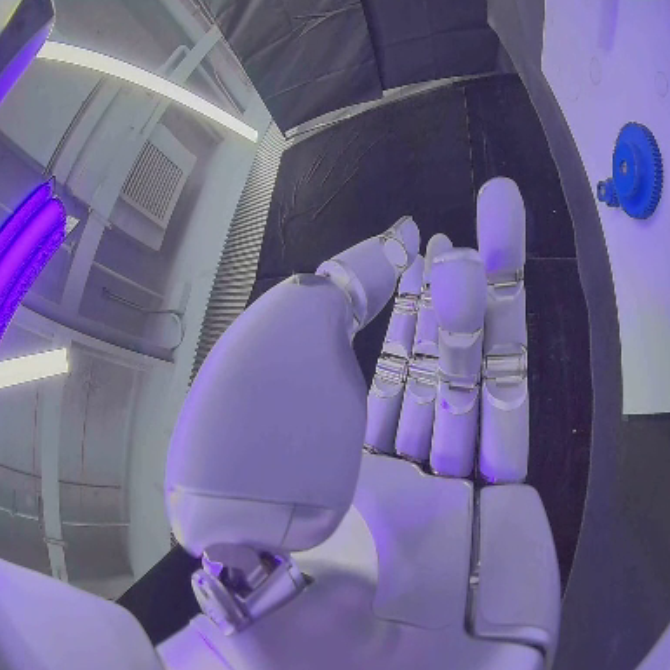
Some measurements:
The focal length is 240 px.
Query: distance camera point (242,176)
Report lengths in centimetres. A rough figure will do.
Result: 145 centimetres.
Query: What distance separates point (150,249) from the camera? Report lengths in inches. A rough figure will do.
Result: 56 inches.
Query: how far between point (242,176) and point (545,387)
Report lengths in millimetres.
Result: 1859 millimetres.
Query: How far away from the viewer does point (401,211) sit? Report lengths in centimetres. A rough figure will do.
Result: 80 centimetres.
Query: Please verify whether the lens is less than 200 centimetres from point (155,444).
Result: Yep.
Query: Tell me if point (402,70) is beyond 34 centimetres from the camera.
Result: Yep.
